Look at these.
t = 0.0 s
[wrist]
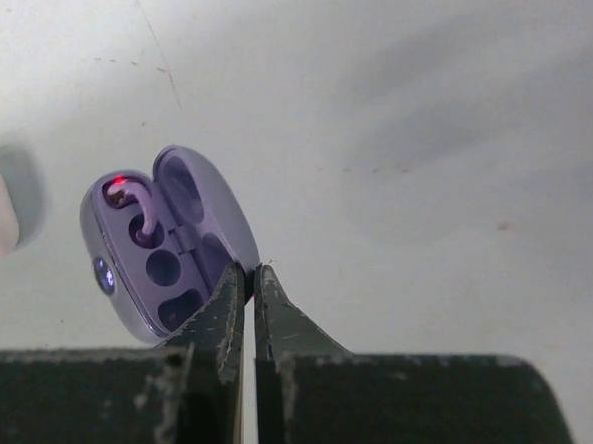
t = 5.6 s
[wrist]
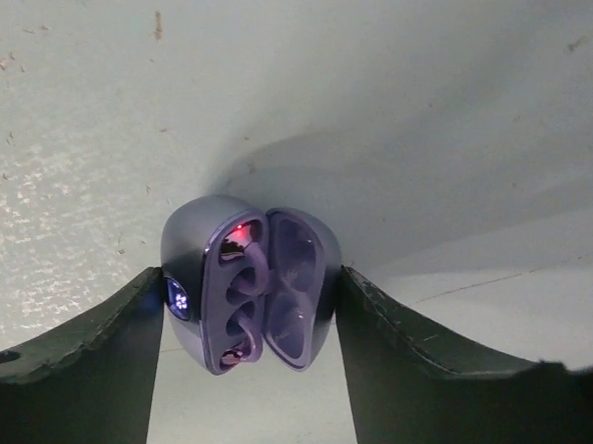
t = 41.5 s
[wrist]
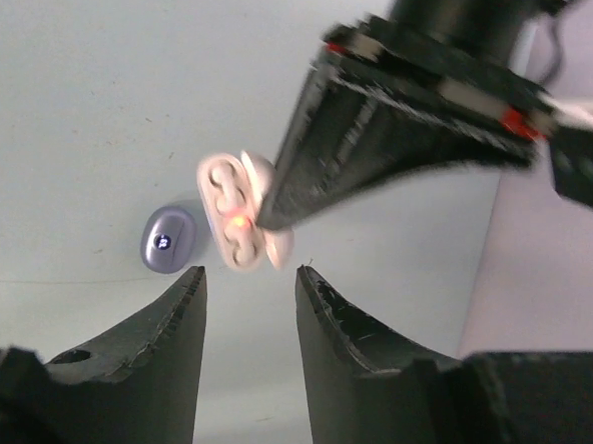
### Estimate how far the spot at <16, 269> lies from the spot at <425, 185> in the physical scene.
464 mm

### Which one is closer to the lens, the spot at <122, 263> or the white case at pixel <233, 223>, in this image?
the white case at pixel <233, 223>

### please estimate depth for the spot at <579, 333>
534 mm

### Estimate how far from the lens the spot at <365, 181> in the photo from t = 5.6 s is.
136 mm

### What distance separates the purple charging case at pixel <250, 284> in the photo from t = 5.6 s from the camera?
131 mm

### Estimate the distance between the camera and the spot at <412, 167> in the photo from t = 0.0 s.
240 mm

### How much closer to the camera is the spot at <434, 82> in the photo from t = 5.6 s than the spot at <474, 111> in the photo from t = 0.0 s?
118 mm

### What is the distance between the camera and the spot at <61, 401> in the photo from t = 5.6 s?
59 mm

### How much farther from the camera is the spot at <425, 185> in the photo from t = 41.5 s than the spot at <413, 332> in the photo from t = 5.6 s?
470 mm

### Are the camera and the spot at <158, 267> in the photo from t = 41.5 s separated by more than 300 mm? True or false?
true

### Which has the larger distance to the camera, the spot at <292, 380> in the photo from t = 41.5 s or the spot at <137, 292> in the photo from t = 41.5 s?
the spot at <292, 380> in the photo from t = 41.5 s

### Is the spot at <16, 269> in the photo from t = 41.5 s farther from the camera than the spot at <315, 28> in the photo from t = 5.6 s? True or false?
true

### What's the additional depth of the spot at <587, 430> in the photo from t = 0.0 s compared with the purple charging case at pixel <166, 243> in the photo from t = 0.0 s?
82 mm

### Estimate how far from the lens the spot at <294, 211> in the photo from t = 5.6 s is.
133 mm

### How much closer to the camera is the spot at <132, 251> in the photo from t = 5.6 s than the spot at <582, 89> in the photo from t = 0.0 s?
72 mm

